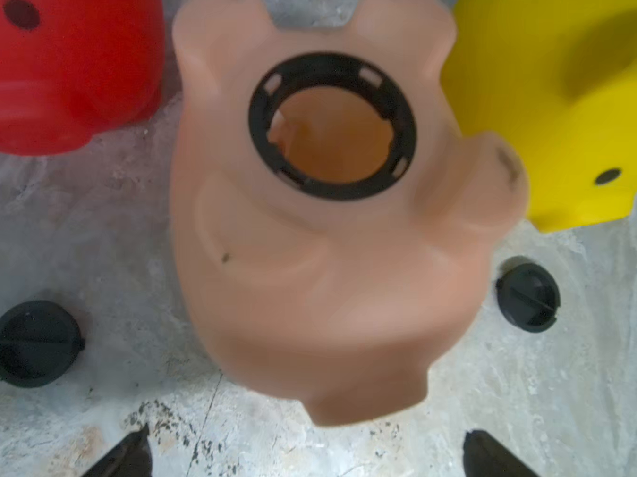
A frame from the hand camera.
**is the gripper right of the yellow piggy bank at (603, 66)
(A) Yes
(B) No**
B

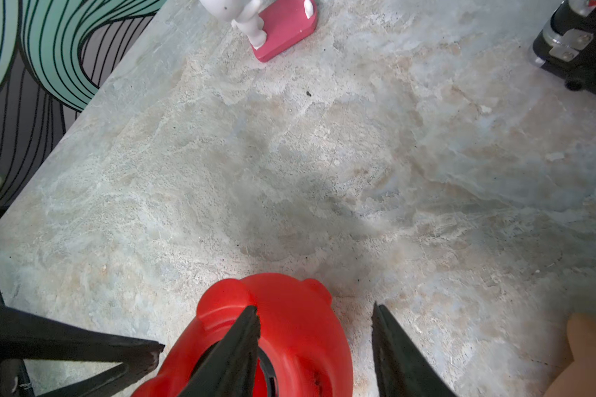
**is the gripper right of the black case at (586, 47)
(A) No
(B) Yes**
A

